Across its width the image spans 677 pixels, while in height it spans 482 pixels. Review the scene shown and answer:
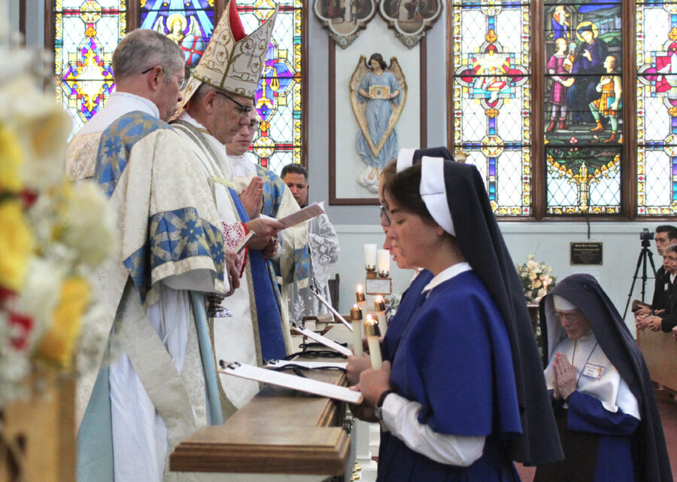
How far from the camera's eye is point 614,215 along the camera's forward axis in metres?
10.1

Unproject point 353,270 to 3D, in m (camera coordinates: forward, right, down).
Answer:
(9.91, 0.21, 0.40)

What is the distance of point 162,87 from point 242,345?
3.61 ft

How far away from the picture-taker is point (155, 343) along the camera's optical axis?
8.16 feet

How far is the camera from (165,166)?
2.49m

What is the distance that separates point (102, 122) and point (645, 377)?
270 cm

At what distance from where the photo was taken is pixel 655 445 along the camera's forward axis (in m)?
3.42

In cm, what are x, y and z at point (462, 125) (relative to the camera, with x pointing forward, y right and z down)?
(1032, 173, -161)

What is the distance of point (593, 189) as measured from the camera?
403 inches

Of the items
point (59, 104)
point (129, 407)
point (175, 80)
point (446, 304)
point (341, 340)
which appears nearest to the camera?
point (59, 104)

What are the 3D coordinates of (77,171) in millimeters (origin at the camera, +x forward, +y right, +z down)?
(2725, -961, -257)

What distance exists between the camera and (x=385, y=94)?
9930 millimetres

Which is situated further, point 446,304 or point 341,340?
point 341,340

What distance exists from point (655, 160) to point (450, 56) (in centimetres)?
316

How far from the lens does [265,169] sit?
489 cm

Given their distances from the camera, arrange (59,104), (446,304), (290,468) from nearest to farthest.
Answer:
(59,104) < (290,468) < (446,304)

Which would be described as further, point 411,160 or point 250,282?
point 250,282

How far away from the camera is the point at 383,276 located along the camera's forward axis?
500cm

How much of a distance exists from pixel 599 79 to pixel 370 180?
3521mm

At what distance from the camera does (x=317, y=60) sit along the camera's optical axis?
10109 millimetres

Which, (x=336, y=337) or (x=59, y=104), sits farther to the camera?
(x=336, y=337)

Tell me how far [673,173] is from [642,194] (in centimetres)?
52

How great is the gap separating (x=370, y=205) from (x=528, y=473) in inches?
206
